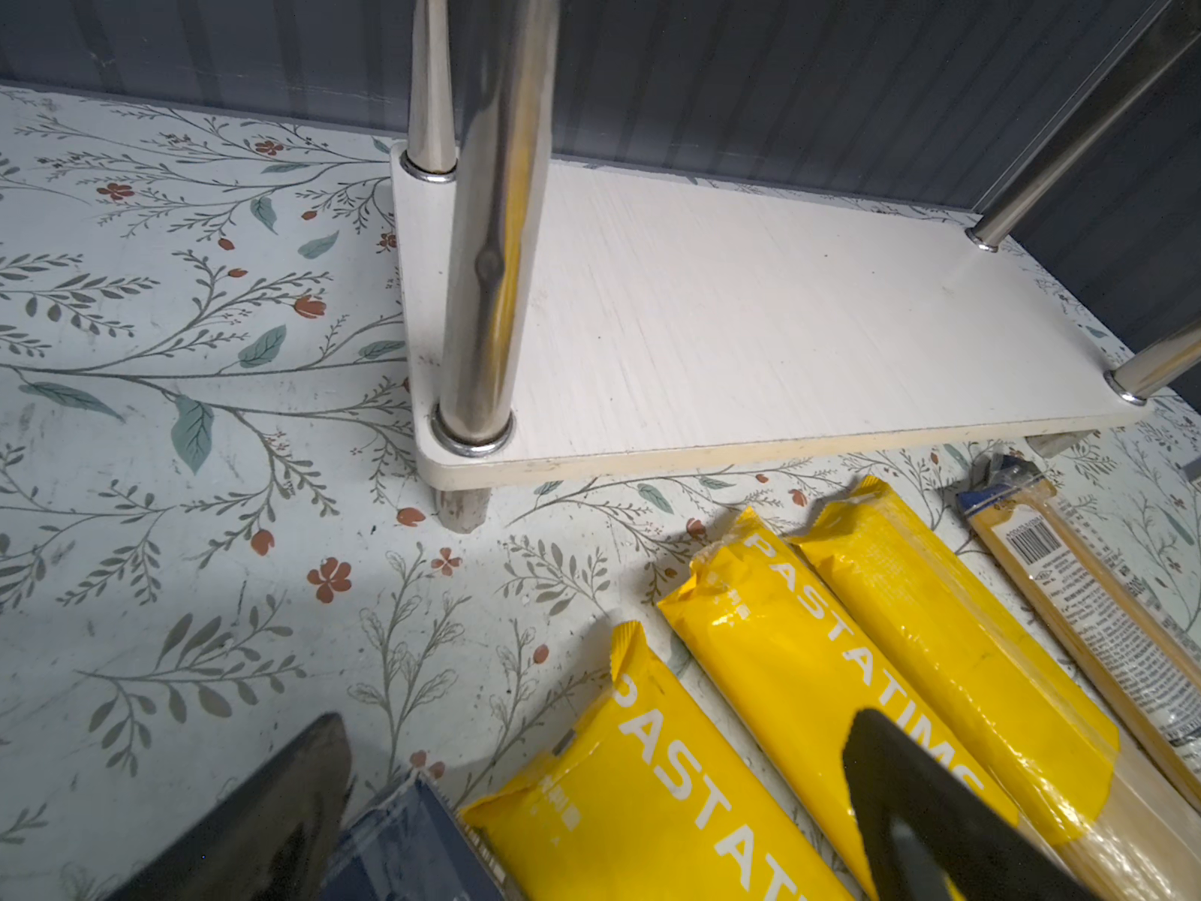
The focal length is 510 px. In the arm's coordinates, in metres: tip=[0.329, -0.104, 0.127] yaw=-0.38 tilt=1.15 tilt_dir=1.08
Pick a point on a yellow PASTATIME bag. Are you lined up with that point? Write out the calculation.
Yellow PASTATIME bag: at (774, 640)
Spot straight below the gripper: (520, 803)
Offset right in the picture: about 0.102 m
Offset up in the picture: about 0.056 m
Picture right, in the arm's axes = (cos(yaw), sin(yaw)) = (cos(-0.38), sin(-0.38)) = (0.929, -0.371)
Picture up, in the arm's axes = (-sin(yaw), cos(yaw)) = (0.371, 0.929)
Move = offset right * picture right + offset up * picture up = 0.102 * (0.929, -0.371) + 0.056 * (0.371, 0.929) = (0.116, 0.014) m
New position = tip + move = (0.329, -0.104) + (0.116, 0.014) = (0.445, -0.090) m
Distance to move = sqrt(0.116^2 + 0.014^2) = 0.117 m
Lined up (within 0.02 m)? 0.117 >= 0.02, so no
